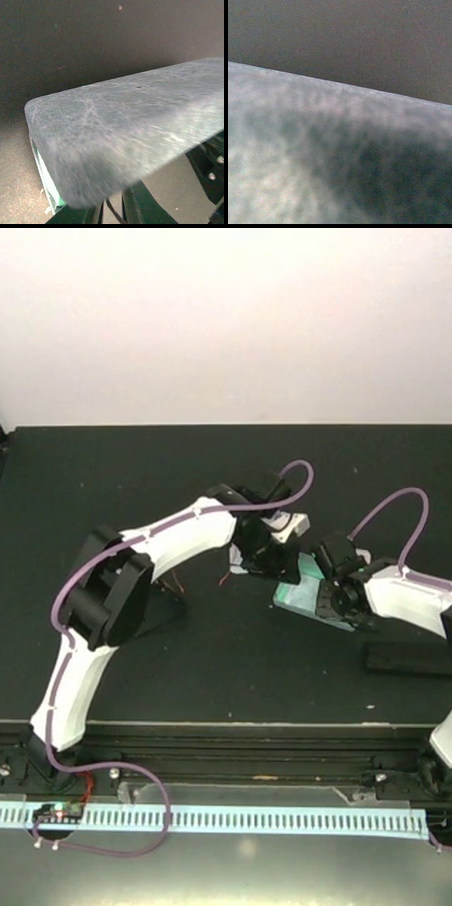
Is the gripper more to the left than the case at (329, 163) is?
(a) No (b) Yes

(a)

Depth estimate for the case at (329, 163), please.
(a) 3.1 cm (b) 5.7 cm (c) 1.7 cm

(b)

